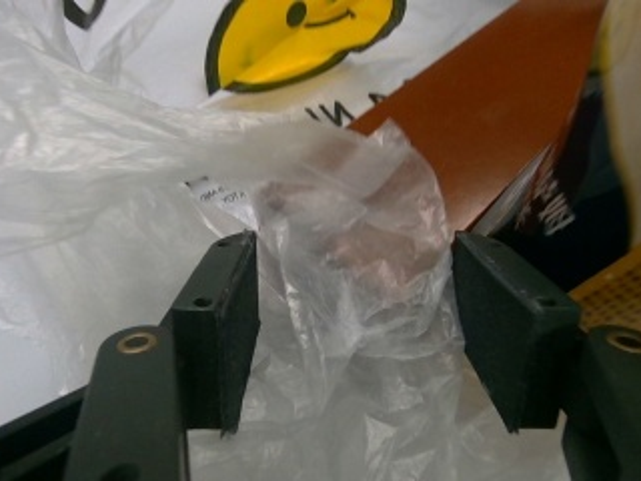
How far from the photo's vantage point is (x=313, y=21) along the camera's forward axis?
8.11 inches

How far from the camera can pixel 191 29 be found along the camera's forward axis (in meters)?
0.176

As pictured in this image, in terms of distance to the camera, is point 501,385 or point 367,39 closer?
point 501,385

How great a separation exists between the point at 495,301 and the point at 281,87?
6.62 inches

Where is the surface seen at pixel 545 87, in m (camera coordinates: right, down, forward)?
(0.077, -0.053, 0.150)

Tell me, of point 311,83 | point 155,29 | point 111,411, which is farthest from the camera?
point 311,83

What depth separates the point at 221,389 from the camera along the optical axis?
7.4 centimetres

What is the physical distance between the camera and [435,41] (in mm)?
228

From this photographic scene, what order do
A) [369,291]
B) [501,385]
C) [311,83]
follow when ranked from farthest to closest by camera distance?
[311,83] > [369,291] > [501,385]

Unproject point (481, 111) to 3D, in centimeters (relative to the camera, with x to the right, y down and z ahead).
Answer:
(5.4, -4.3, 14.6)

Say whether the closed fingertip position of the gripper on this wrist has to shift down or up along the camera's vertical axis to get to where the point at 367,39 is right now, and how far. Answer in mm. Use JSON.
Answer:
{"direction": "up", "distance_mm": 109}

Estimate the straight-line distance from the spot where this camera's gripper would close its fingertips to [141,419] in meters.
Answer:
0.069

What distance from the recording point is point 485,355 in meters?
0.089

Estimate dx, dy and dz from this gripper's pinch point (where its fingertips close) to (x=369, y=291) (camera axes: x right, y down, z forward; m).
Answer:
(0.007, 0.008, 0.015)

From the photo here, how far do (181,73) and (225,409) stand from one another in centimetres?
15.9

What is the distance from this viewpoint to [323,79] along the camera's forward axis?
22.0cm

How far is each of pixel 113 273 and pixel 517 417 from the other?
0.465ft

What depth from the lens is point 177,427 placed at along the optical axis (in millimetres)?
52

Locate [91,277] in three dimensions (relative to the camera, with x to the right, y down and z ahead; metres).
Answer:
(-0.086, 0.014, 0.160)

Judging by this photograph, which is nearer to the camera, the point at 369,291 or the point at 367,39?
the point at 369,291

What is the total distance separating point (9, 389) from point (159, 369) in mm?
117

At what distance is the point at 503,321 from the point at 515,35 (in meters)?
0.126

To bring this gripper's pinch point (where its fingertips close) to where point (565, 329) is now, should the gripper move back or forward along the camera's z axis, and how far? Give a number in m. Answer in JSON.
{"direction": "back", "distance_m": 0.044}

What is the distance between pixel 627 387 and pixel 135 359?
69 mm

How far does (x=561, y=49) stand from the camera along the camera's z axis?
0.158m

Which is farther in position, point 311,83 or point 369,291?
point 311,83

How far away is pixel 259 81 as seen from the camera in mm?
214
